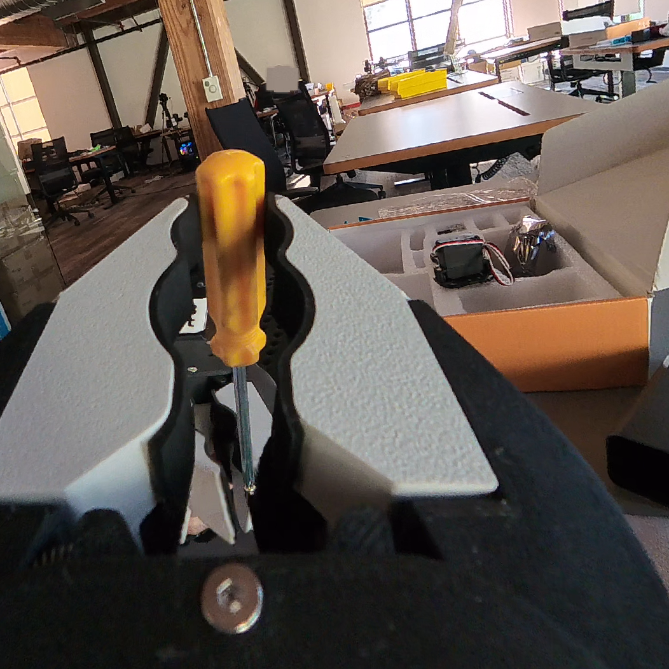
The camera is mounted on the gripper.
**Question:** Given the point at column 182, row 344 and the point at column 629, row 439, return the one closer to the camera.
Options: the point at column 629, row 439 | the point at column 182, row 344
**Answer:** the point at column 182, row 344

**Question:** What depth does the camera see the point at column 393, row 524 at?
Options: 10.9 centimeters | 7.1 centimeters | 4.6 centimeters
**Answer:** 7.1 centimeters

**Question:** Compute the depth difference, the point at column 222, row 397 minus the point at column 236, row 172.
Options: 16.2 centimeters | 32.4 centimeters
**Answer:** 16.2 centimeters

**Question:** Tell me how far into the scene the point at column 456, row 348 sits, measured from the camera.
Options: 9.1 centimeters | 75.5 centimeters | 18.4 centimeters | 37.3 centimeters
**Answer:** 9.1 centimeters

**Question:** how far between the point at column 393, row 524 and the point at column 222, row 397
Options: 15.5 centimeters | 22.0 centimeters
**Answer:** 22.0 centimeters

